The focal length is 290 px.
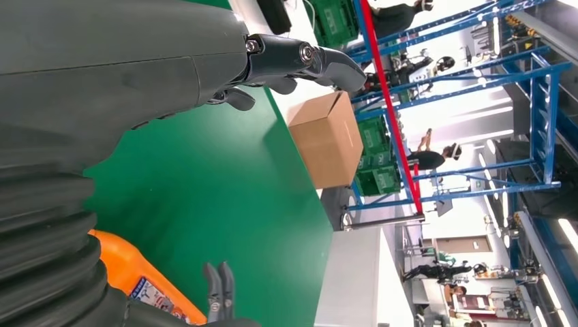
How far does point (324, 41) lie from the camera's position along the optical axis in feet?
7.591

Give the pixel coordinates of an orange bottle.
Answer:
(129, 272)
